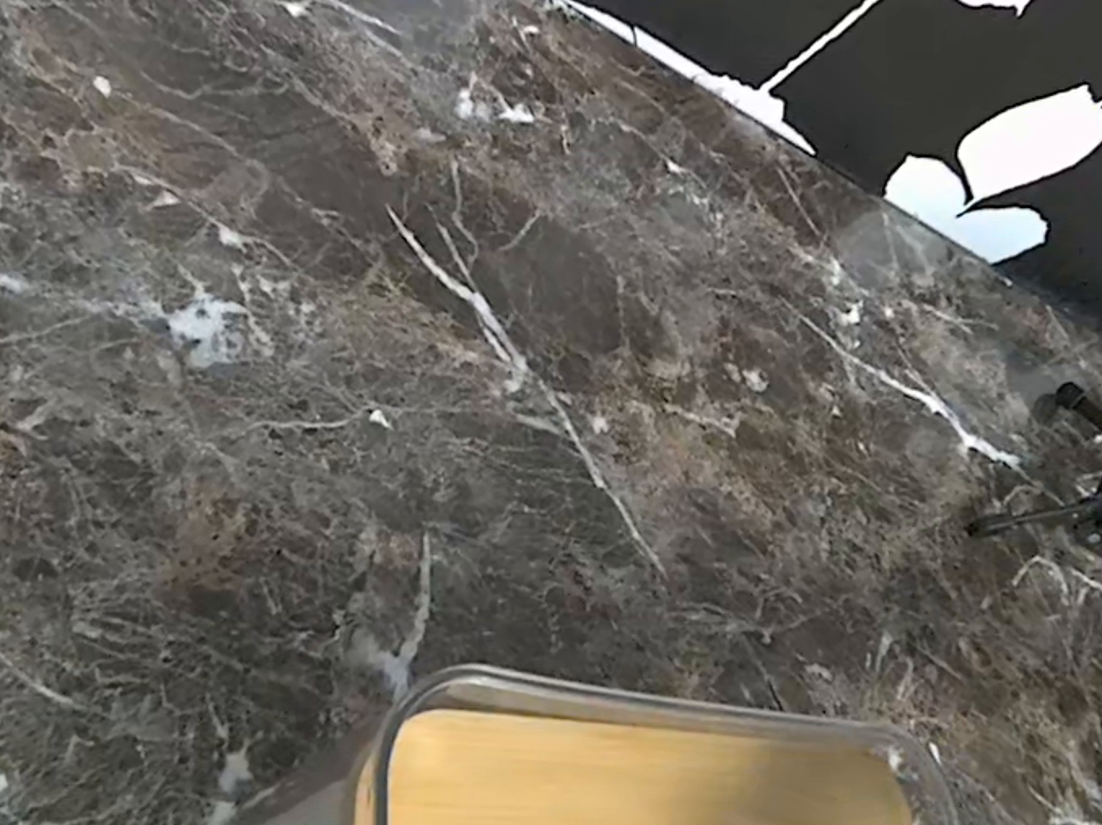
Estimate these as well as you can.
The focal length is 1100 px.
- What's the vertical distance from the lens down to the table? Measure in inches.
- The camera is at 11.7 inches.
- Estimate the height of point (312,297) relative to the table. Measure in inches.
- Its height is 0.0 inches.
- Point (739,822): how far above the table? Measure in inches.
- It's 3.6 inches up.
